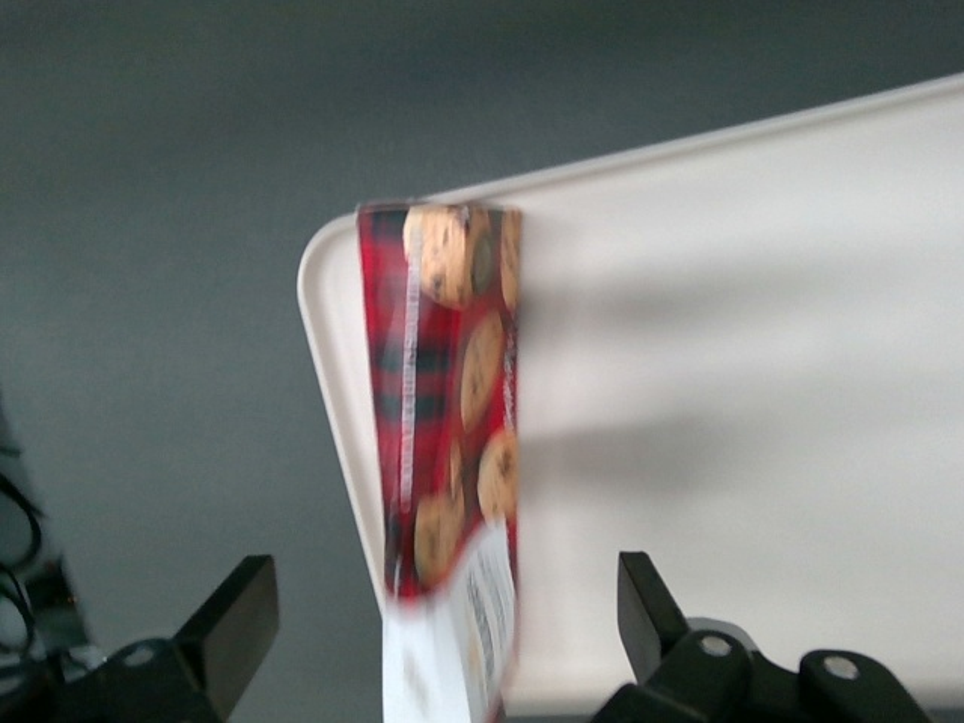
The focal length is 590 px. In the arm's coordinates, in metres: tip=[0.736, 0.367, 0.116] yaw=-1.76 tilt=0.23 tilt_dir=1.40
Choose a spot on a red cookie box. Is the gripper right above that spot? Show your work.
Red cookie box: at (449, 452)
Where the gripper would land: (457, 532)
Offset right in the picture ≈ -0.003 m
Offset up in the picture ≈ 0.023 m
Picture right, in the arm's axes = (cos(yaw), sin(yaw)) = (cos(-1.76), sin(-1.76)) = (-0.188, -0.982)
Picture up, in the arm's axes = (-sin(yaw), cos(yaw)) = (0.982, -0.188)
Move = offset right * picture right + offset up * picture up = -0.003 * (-0.188, -0.982) + 0.023 * (0.982, -0.188) = (0.023, -0.001) m
New position = tip + move = (0.736, 0.367) + (0.023, -0.001) = (0.759, 0.366) m
Length of the move = sqrt(0.023^2 + (-0.001)^2) = 0.023 m
Lined up (within 0.02 m)? 0.023 >= 0.02, so no
